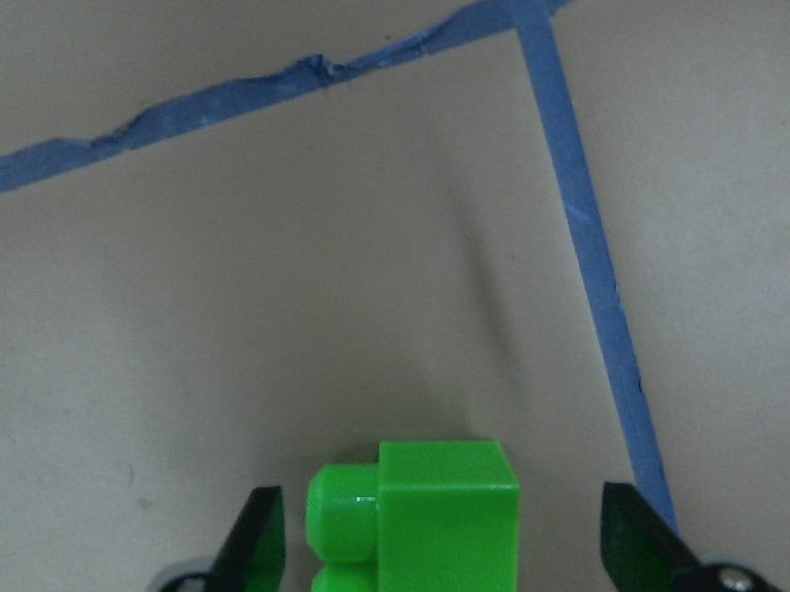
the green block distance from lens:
0.152 m
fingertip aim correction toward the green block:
left 0.006 m; down 0.001 m
